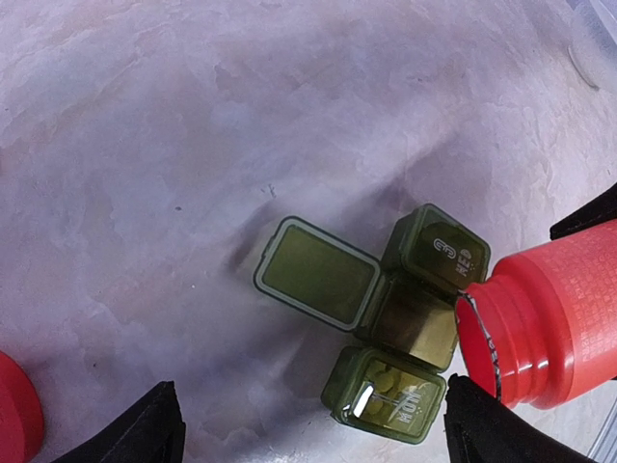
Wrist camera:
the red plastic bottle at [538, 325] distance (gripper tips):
6.7 cm.
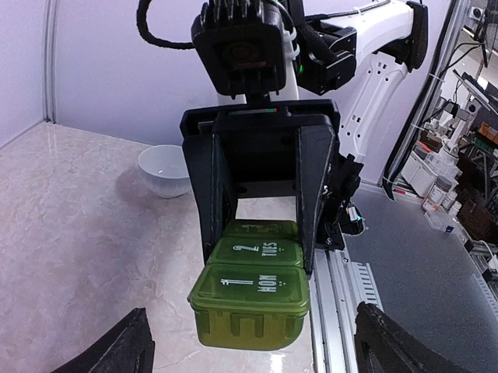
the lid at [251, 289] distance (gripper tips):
1.6 cm.
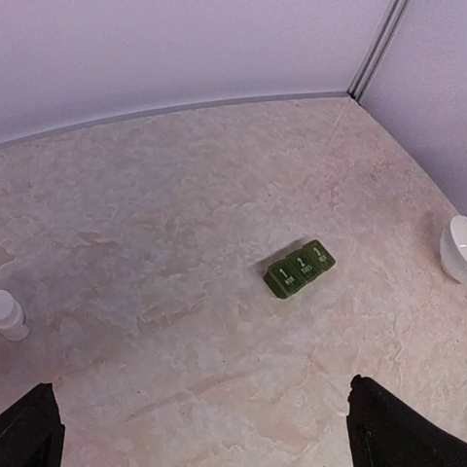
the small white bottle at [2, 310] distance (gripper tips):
24.1 cm.
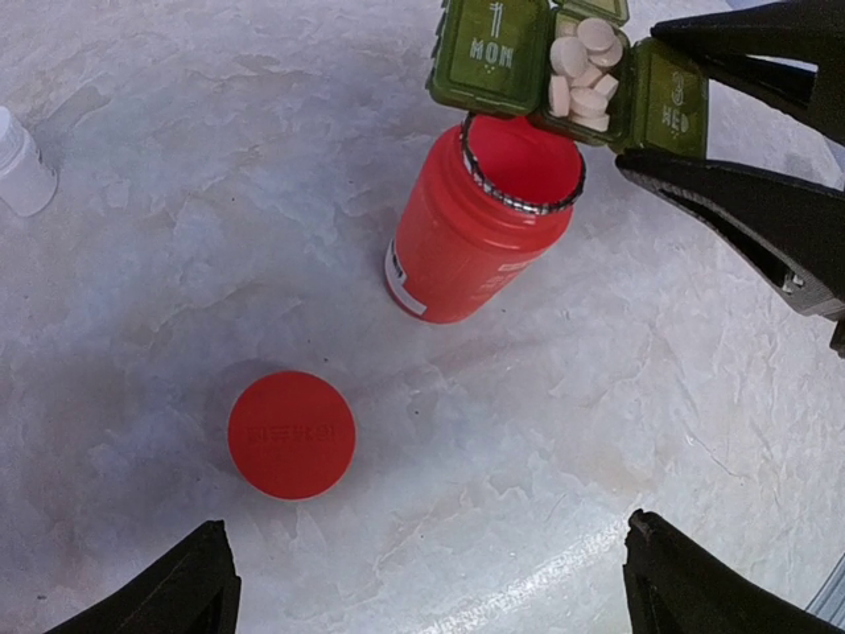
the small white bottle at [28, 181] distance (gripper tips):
23.8 cm.
